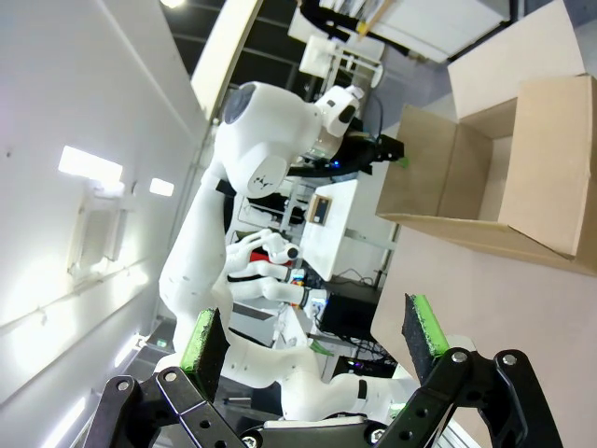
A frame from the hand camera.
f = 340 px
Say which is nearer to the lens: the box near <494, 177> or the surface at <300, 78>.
the box near <494, 177>
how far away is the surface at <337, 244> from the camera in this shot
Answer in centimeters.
185.4 centimeters
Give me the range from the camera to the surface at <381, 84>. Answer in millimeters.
4409 millimeters
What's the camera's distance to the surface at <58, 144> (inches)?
66.9 inches
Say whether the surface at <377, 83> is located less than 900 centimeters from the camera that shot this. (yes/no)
yes
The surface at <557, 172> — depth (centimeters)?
33.2 centimeters
